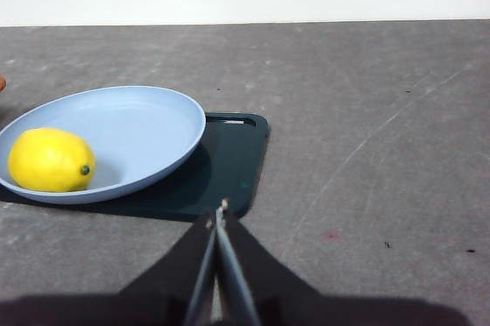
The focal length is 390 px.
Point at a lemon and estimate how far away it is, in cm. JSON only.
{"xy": [50, 160], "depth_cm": 30.1}
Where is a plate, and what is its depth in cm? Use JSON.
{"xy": [148, 121], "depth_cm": 42.3}
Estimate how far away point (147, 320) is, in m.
0.054
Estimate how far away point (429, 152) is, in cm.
36.1
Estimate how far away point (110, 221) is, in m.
0.310
